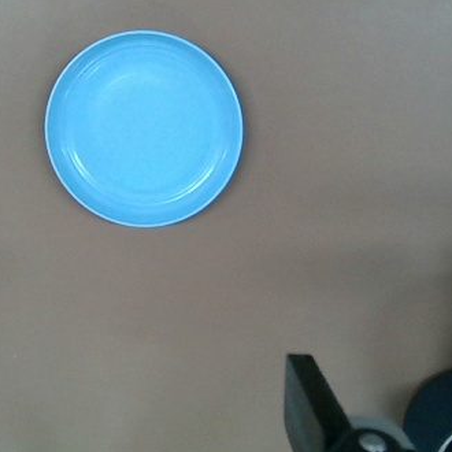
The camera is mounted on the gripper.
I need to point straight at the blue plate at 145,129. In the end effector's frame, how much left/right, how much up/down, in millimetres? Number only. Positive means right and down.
[-10, -60]
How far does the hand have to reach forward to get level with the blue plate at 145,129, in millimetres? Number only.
396
